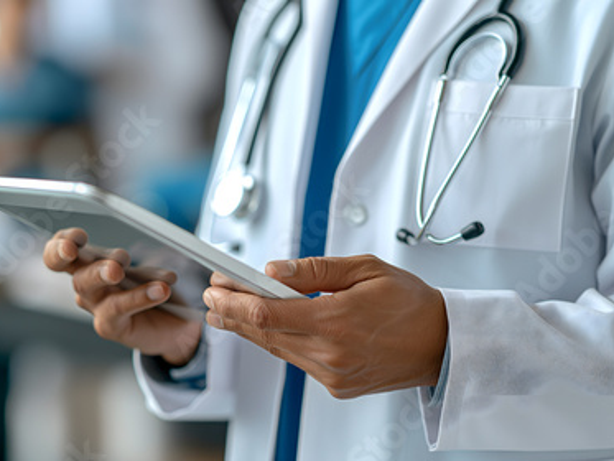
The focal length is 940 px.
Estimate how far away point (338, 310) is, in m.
0.58
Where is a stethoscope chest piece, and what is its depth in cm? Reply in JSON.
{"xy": [236, 195], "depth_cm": 78.6}
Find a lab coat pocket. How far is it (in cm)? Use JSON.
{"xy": [506, 163], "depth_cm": 67.2}
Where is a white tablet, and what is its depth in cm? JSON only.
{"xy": [111, 223], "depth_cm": 56.9}
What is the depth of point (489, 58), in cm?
68.4
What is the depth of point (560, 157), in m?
0.66
